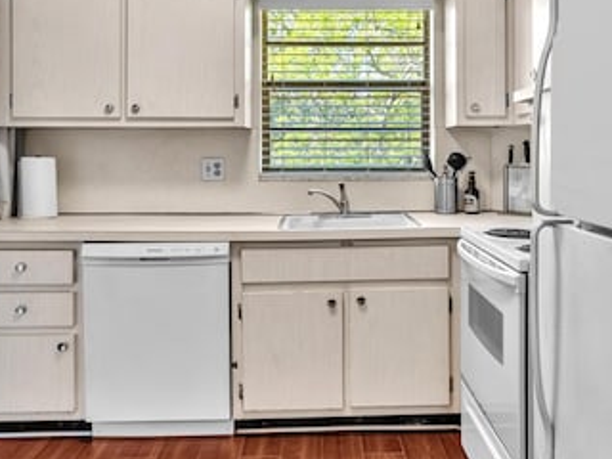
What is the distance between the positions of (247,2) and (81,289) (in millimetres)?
1471

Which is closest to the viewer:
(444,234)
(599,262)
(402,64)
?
(599,262)

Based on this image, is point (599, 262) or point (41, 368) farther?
point (41, 368)

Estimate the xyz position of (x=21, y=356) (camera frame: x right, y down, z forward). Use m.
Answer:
(-1.15, 0.51, 3.01)

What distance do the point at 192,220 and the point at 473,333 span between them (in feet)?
4.68

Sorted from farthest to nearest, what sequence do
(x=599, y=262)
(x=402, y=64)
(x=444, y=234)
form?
(x=402, y=64), (x=444, y=234), (x=599, y=262)

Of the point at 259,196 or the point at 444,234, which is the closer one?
the point at 444,234

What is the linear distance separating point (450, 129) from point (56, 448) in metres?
2.25

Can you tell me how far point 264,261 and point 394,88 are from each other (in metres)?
1.18

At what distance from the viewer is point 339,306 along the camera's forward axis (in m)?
2.94

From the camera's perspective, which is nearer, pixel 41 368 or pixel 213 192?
pixel 41 368

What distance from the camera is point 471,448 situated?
2536 mm

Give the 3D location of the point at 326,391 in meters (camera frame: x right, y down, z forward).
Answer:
(0.09, 0.65, 2.98)

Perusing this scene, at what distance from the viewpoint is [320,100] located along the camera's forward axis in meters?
3.55

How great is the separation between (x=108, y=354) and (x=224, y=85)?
1.26 metres

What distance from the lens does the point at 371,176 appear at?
11.6 feet

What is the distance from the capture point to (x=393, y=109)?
11.6ft

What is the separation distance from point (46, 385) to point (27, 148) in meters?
1.19

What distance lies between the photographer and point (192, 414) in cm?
298

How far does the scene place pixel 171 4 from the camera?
3.22 meters

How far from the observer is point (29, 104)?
3.26 meters

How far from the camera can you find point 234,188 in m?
3.58

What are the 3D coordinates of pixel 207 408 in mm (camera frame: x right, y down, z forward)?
(-394, 718, 2982)
